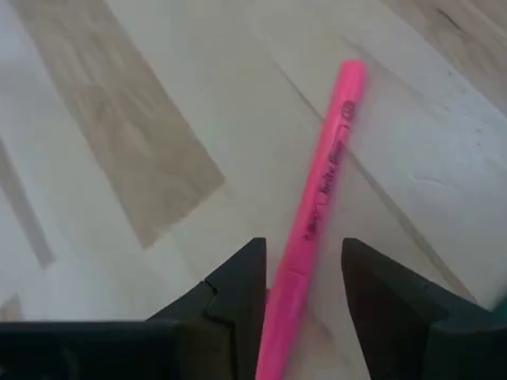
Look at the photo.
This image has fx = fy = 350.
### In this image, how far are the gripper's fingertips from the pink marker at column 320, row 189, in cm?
2.3 cm

